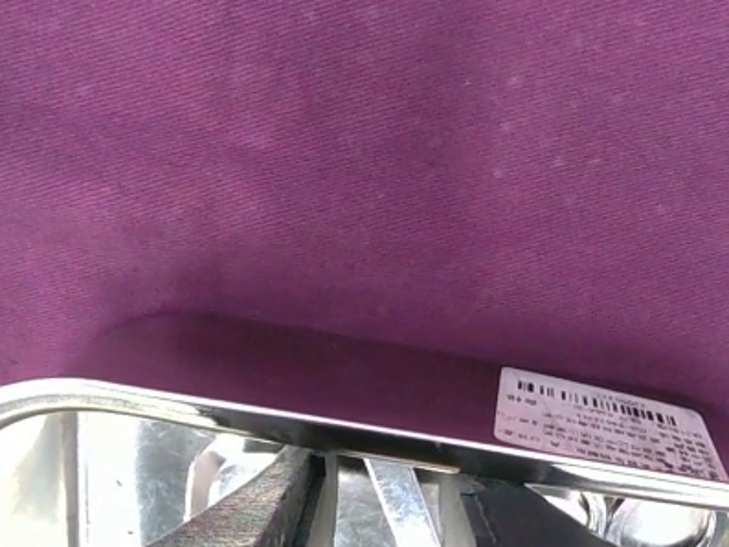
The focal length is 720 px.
Pixel column 504, row 316 appears at a camera distance of 14cm.
In this photo, of pixel column 395, row 360 and pixel column 571, row 470, the more distant one is pixel column 395, row 360.
Relative to the camera, pixel column 428, row 522 is deeper than pixel column 696, row 52 by 3cm.
The distance separating pixel column 395, row 360 and pixel column 504, row 316 is roughly 2cm.
Of the two, pixel column 513, row 294 and pixel column 153, row 390, the one nearest the camera is pixel column 153, row 390.
The distance from pixel column 513, row 294 to pixel column 153, row 390 is 7cm.
